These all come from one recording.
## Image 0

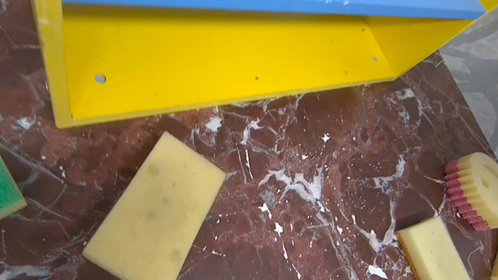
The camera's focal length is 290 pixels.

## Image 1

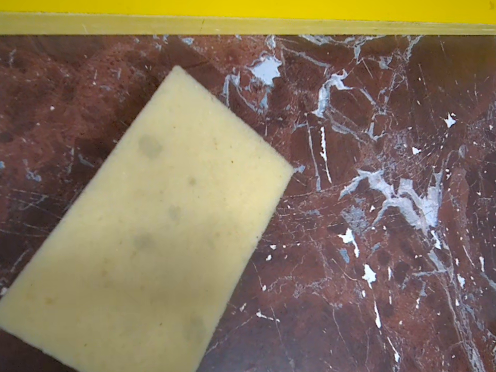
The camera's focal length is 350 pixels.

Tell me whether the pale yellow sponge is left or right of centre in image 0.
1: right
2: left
2
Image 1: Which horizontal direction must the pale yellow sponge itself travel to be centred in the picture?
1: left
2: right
2
